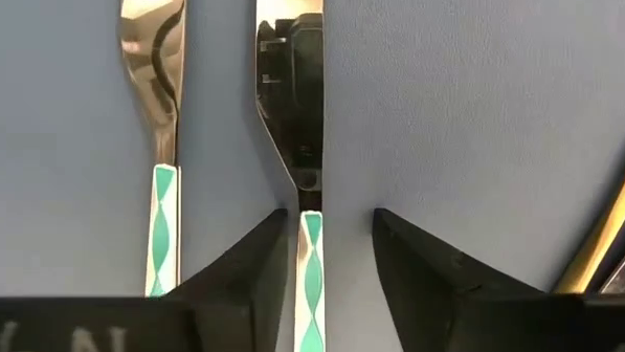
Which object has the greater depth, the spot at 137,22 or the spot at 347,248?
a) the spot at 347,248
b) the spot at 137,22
a
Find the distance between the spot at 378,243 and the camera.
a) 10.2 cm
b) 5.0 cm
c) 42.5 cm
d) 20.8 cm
a
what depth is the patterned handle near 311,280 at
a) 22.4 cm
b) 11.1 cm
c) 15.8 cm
b
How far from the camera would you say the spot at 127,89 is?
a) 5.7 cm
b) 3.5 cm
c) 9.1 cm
c
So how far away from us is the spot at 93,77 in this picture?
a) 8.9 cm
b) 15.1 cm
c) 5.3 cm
a
